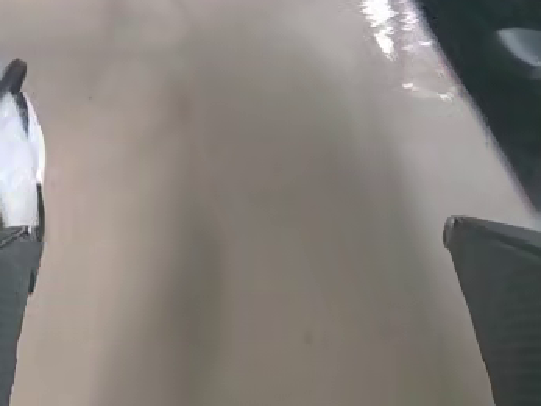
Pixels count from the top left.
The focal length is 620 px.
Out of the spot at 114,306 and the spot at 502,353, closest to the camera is the spot at 502,353.
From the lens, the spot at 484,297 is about 95 millimetres away.
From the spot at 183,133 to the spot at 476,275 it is 154 millimetres.
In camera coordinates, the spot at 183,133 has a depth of 232 millimetres.
